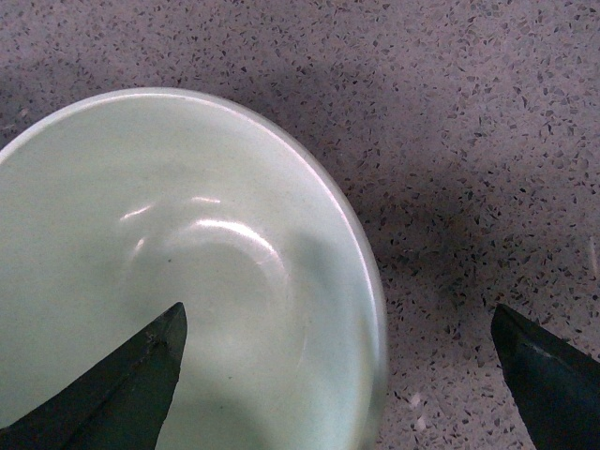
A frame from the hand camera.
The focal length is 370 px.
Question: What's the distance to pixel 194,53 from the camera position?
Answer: 17 cm.

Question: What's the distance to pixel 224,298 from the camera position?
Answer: 15 cm.

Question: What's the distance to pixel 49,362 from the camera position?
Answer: 13 cm.

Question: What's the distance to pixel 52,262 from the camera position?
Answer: 13 cm.

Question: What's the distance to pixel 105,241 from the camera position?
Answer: 14 cm.

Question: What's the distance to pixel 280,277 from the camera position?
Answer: 14 cm.

